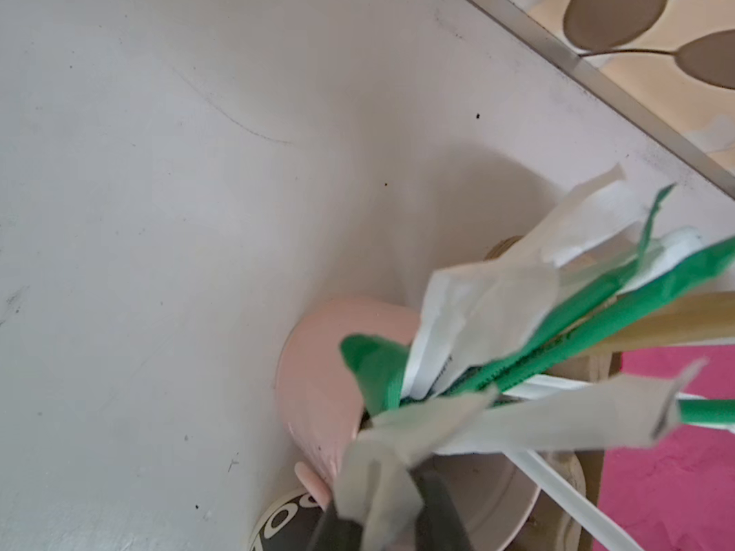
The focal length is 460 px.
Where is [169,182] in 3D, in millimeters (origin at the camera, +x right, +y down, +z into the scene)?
(-102, -46, 242)

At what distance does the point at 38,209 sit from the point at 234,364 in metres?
0.12

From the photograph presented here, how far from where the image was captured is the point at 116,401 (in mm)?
238

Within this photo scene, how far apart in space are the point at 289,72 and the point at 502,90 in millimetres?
159

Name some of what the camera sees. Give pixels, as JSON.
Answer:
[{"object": "white straw", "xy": [541, 421]}]

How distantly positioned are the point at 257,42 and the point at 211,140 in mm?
60

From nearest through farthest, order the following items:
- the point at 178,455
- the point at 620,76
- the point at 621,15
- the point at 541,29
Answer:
the point at 178,455 → the point at 621,15 → the point at 541,29 → the point at 620,76

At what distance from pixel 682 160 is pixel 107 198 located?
0.49m

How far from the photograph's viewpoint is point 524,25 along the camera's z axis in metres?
0.35

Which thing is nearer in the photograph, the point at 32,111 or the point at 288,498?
the point at 32,111

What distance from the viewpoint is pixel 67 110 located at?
8.78 inches

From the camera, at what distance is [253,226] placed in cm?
26.0

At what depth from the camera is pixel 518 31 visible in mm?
344

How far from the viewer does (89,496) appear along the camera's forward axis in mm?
235

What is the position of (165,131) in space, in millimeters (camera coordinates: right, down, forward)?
(-103, -70, 240)

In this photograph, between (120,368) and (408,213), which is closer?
(120,368)

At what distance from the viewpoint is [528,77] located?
336mm

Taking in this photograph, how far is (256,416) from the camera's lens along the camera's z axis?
0.871 ft
